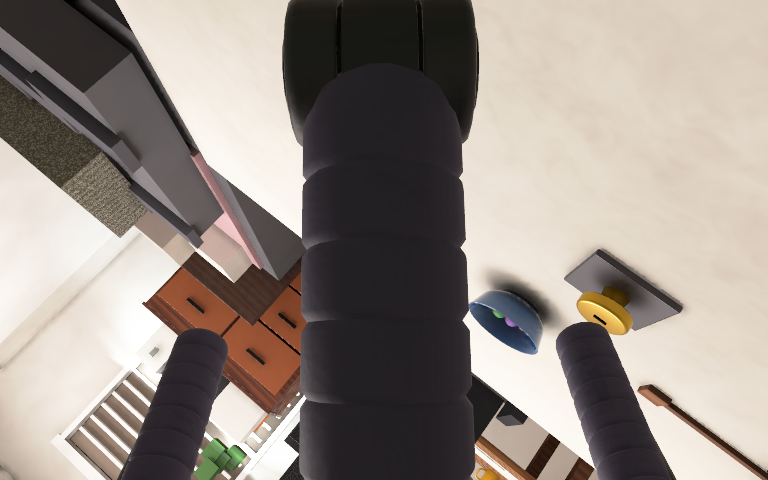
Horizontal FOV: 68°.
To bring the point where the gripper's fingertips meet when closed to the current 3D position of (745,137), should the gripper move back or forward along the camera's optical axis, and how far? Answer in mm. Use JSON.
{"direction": "forward", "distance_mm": 233}

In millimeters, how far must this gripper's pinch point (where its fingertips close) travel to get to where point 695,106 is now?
328

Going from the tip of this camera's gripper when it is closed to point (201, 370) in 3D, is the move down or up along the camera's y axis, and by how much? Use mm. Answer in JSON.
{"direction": "down", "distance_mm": 28}

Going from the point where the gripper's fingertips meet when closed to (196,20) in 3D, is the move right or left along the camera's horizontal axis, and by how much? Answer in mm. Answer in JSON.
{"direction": "left", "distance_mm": 275}

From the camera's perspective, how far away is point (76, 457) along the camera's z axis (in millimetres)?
3802

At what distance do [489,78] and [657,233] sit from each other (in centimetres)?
20.3

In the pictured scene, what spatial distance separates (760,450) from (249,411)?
303.3 cm

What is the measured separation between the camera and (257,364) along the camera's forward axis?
3.39 metres

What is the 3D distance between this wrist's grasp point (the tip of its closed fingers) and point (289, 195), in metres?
1.15

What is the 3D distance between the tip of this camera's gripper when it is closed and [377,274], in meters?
0.09

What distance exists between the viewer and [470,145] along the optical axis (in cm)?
59.4

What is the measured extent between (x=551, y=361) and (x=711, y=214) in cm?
56.6

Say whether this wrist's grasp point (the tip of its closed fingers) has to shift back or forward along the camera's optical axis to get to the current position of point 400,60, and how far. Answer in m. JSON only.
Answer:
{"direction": "back", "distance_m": 0.087}

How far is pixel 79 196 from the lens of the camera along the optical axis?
208.6 centimetres

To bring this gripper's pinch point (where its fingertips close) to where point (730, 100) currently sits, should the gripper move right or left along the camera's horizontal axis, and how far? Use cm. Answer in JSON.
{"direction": "right", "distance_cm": 21.5}

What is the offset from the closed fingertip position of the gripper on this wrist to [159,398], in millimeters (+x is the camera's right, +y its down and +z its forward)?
(-53, 33, -3)

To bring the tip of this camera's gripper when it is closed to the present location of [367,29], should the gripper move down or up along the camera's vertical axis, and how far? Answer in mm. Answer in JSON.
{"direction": "up", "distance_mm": 21}

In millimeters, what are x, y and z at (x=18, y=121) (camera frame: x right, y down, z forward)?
(-1335, -433, 2062)

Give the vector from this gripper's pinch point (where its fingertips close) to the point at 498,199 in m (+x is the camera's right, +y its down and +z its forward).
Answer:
(0.129, -0.050, 0.511)

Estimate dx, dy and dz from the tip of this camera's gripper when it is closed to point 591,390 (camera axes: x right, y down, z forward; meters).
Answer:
(0.047, 0.031, -0.002)
